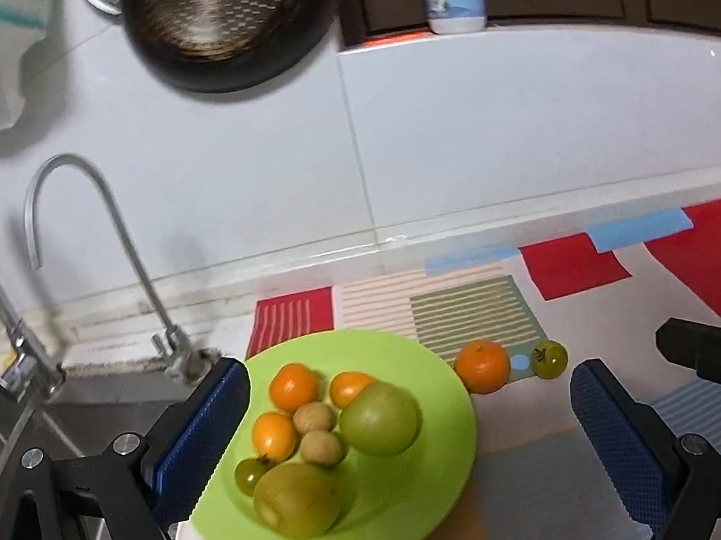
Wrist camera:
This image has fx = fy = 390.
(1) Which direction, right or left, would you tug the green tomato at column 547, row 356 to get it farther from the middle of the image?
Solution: right
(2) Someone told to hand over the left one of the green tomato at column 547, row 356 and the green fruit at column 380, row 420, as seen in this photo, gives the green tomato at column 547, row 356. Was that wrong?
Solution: yes
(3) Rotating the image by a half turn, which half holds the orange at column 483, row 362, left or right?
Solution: left
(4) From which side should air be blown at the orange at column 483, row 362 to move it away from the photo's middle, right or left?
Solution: left
